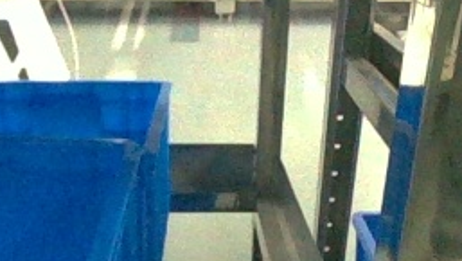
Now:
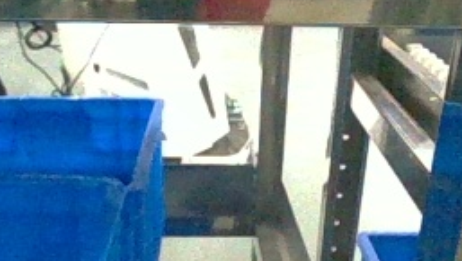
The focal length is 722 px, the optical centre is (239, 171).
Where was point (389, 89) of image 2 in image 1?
[379, 68]
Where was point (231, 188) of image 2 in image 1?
[232, 166]
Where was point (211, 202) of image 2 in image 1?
[214, 180]
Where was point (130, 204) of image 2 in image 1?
[144, 165]
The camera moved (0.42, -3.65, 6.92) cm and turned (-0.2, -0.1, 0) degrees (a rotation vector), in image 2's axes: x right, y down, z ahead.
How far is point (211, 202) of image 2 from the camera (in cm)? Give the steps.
Same point in image 1: (214, 180)
Lens distortion: small
With the camera's turn undone = (214, 180) rotated by (0.2, 0.1, 0) degrees = (215, 177)
Disparity in y = 177 − 202 = -25 px
Pixels from centre = 177 − 171 = 6 px
Depth = (focal length × move down − pixels from centre × move ahead) / disparity = (722 × (-3.65) − 6 × 6.92) / (-25) = (-2635.3 − 41.52) / (-25) = -2676.82 / (-25) = 107.1 cm
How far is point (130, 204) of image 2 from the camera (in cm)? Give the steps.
Same point in image 1: (144, 165)
Lens distortion: small
With the camera's turn undone = (144, 165) rotated by (0.2, 0.1, 0) degrees = (145, 162)
Disparity in y = 162 − 204 = -42 px
Pixels from centre = 162 − 171 = -9 px
Depth = (focal length × move down − pixels from centre × move ahead) / disparity = (722 × (-3.65) − (-9) × 6.92) / (-42) = (-2635.3 − (-62.28)) / (-42) = -2573.02 / (-42) = 61.3 cm
